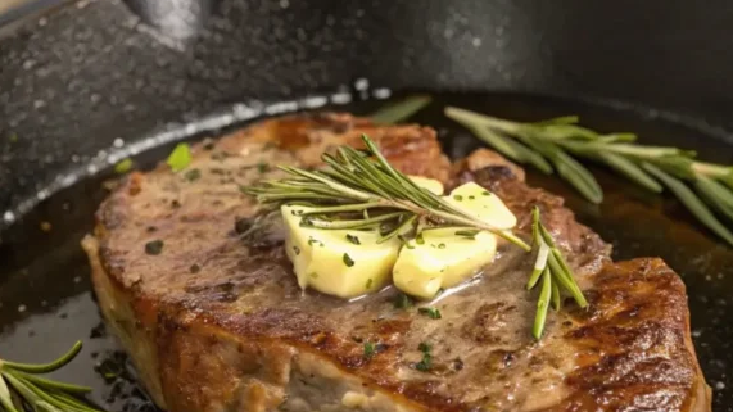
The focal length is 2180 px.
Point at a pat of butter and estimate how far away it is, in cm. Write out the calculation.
Pixel: (452, 247)
Opposite edges: (403, 290), (502, 202)
Apparent size = √((502 - 403)² + (290 - 202)²) = 132 px
Actual size ≈ 3.4 cm
Depth = focal length × actual size / apparent size = 2180 × 3.4 / 132 = 56.2 cm
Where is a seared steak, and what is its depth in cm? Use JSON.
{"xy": [374, 345], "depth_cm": 54.6}
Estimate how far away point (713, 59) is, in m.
0.695
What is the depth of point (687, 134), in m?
0.697
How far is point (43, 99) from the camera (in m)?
0.673
